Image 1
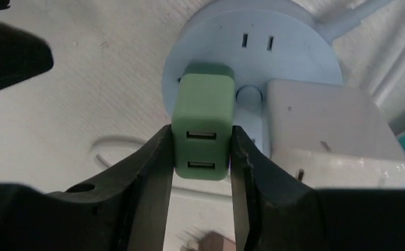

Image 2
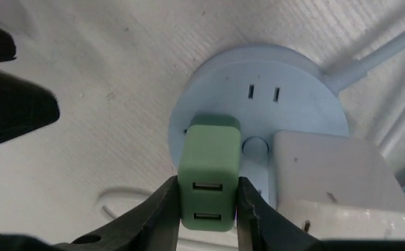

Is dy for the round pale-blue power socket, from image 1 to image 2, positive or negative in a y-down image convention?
Positive.
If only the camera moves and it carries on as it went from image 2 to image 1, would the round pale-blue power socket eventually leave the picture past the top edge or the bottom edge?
The top edge.
